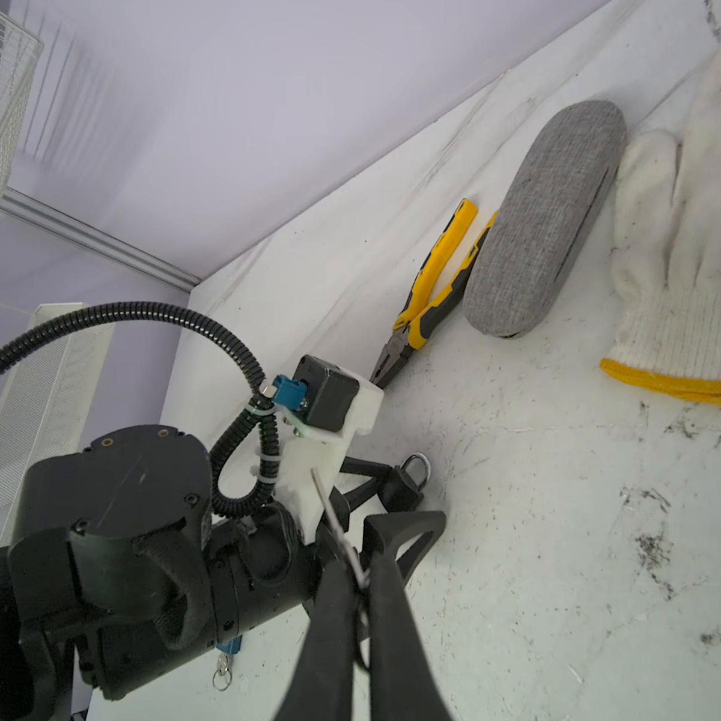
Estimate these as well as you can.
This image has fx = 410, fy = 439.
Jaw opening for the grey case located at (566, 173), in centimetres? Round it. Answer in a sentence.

Edge to edge, the grey case located at (566, 173) spans 6 cm.

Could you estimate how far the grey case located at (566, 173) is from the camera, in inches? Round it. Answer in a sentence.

From the lens, the grey case located at (566, 173) is about 10 in away.

